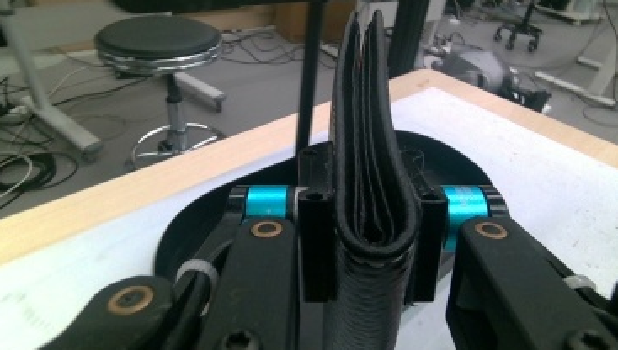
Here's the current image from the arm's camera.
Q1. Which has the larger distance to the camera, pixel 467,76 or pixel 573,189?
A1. Pixel 467,76.

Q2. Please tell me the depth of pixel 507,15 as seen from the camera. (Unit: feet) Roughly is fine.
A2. ~11 feet.

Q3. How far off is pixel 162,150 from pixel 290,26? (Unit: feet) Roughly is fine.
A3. ~5 feet.

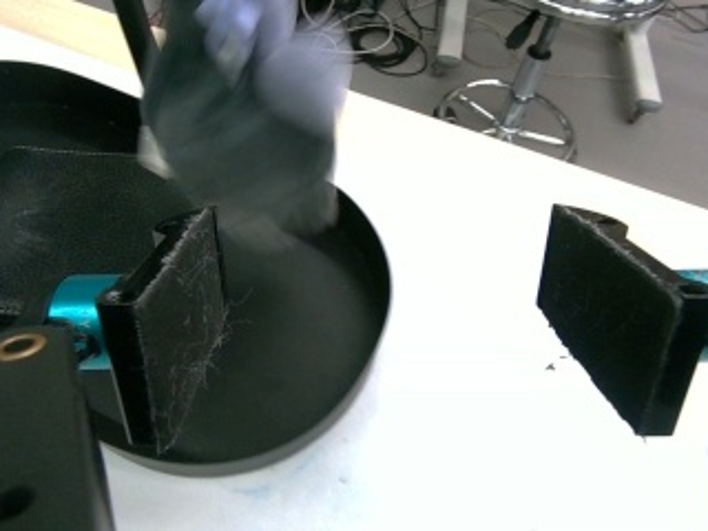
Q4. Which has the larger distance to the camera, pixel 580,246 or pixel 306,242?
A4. Pixel 306,242.

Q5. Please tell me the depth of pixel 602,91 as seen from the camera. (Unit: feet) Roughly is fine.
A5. ~5 feet.

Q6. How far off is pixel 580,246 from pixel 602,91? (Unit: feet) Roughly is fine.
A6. ~5 feet.

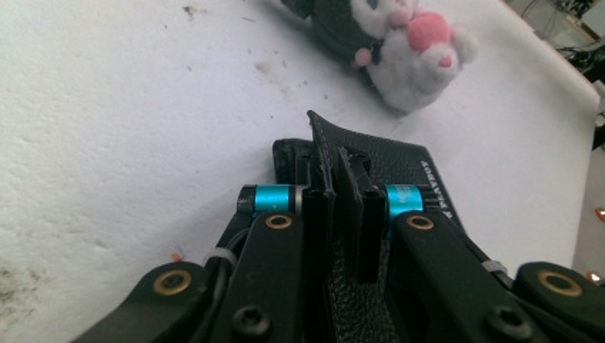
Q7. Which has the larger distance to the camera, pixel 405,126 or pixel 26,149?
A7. Pixel 405,126.

